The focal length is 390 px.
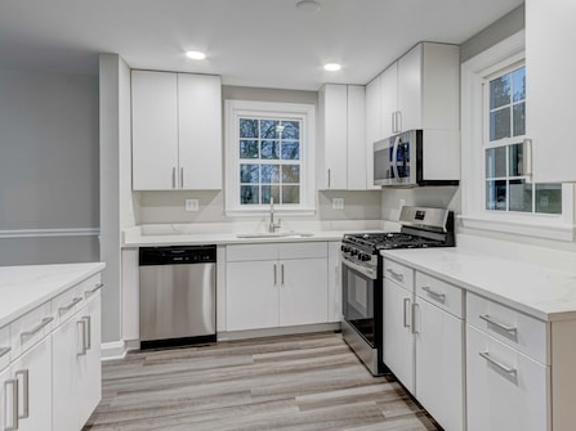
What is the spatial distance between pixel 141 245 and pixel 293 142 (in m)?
1.95

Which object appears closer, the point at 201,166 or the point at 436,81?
the point at 436,81

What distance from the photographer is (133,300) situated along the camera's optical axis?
3.58 m

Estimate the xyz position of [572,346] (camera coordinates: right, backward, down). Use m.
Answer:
(1.01, -1.31, 0.47)

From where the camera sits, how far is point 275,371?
3048 millimetres

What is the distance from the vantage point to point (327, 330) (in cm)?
386

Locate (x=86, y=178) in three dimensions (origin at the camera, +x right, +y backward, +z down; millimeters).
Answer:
(-1984, -4212, -386)

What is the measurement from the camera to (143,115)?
3791mm

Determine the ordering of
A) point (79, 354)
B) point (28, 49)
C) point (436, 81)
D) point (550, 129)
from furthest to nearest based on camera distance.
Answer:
point (28, 49) > point (436, 81) > point (79, 354) > point (550, 129)

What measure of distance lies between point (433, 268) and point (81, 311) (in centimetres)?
186

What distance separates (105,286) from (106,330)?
363 millimetres

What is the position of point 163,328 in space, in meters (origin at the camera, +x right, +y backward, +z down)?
(-1.05, -3.59, 0.96)

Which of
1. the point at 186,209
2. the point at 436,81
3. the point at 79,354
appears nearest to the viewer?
the point at 79,354

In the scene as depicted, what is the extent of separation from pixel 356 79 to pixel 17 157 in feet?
11.1

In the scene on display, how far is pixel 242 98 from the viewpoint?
430 centimetres

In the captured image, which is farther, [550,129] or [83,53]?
[83,53]

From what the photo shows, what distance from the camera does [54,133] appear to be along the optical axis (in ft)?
13.7

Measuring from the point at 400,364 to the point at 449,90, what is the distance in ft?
6.61

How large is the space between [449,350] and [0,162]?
14.2ft

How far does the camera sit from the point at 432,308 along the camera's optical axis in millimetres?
2101

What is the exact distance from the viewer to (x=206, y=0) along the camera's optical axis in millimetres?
2362

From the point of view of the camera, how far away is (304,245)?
3.73 metres

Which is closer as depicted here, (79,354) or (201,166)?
(79,354)
